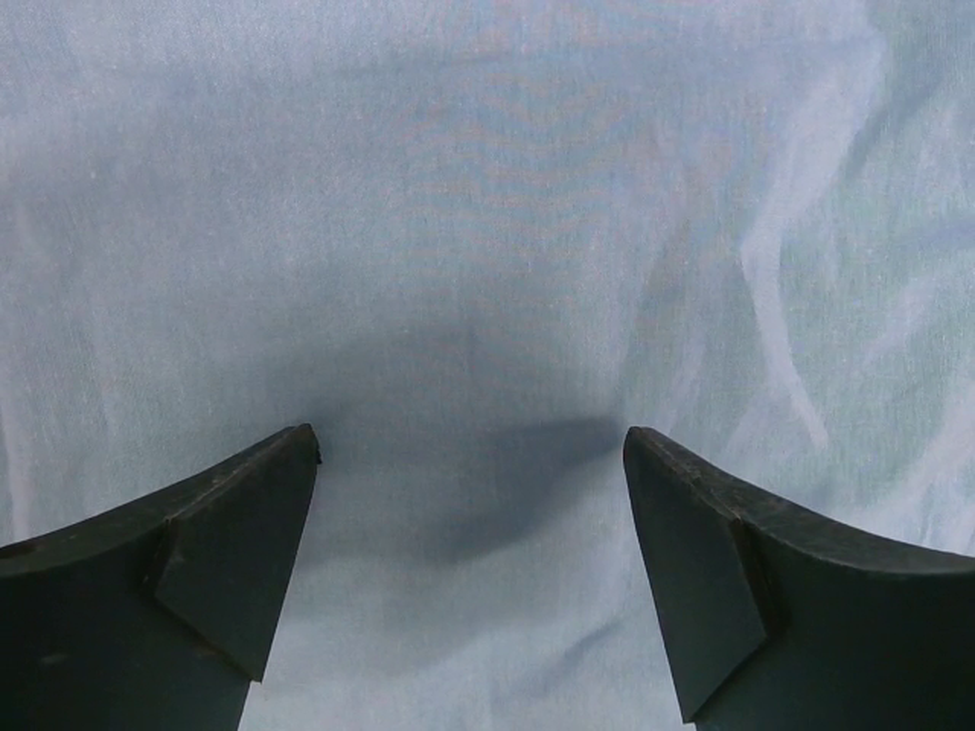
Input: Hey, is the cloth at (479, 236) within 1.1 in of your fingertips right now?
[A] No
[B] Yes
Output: A
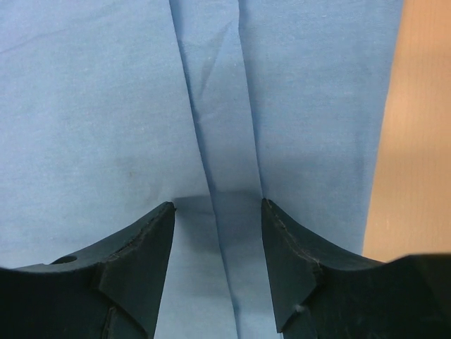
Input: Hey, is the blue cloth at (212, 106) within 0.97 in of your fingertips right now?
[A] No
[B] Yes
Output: A
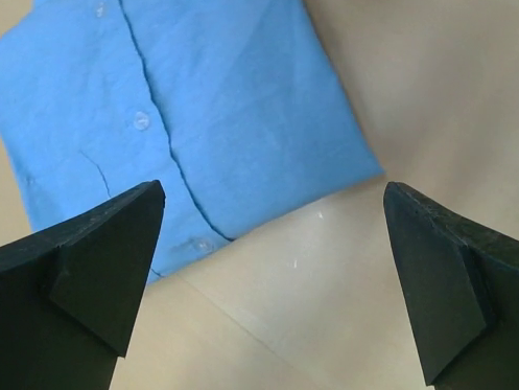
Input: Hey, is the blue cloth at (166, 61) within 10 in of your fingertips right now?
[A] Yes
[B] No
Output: A
